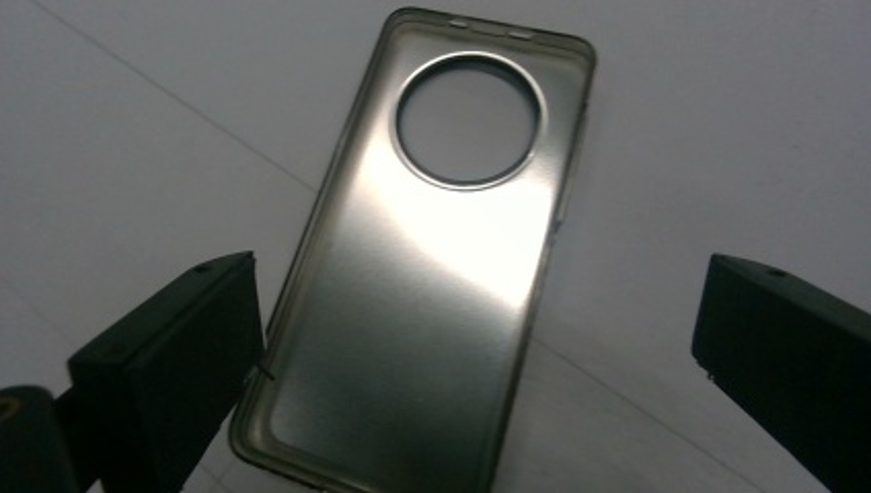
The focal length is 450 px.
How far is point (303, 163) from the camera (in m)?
0.168
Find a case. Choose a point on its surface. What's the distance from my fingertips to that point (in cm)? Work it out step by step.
Where the fingertips would meet: pixel (470, 272), depth ~ 11.2 cm
Case: pixel (432, 298), depth ~ 14.9 cm
Ahead = object depth - fingertip depth = 14.9 - 11.2 = 3.7 cm
Right of the fingertips ~ -1.0 cm
Down from the fingertips ~ 1.1 cm
Distance = sqrt(ahead**2 + right**2 + down**2) = sqrt(3.7**2 + (-1.0)**2 + 1.1**2) = 4.0 cm
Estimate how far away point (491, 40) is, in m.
0.176
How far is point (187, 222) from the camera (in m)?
0.165
